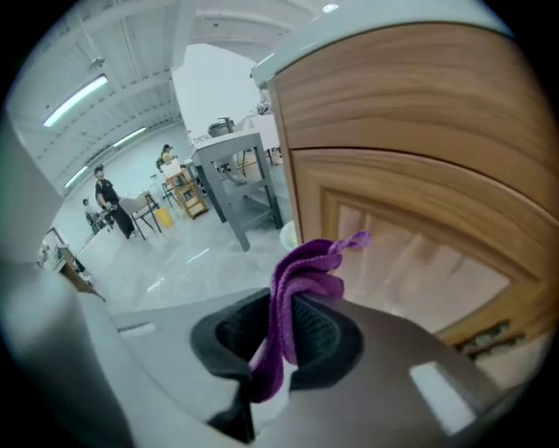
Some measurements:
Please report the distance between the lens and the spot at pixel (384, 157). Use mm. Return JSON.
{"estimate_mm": 71}
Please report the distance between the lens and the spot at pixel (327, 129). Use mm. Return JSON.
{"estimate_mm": 91}
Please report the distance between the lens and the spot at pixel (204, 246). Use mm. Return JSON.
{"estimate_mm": 1193}
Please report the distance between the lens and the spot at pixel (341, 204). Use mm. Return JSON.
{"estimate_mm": 126}
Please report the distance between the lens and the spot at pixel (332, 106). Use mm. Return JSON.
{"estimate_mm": 76}
